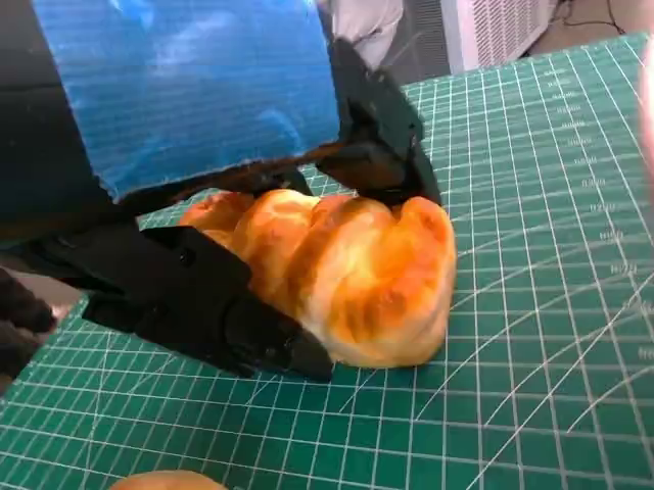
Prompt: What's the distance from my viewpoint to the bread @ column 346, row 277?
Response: 0.127m from the camera.

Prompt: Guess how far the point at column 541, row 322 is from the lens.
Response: The point at column 541, row 322 sits about 0.132m away.

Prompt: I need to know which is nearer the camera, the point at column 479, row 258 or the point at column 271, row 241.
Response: The point at column 271, row 241, I think.

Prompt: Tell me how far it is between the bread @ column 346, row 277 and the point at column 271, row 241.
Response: Approximately 0.028m.

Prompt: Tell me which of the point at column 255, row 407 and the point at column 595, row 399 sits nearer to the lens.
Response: The point at column 595, row 399, it seems.

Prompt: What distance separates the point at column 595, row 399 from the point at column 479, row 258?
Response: Just about 0.063m.

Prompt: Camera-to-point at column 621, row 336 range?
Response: Roughly 0.120m.

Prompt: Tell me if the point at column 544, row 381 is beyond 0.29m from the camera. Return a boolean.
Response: false

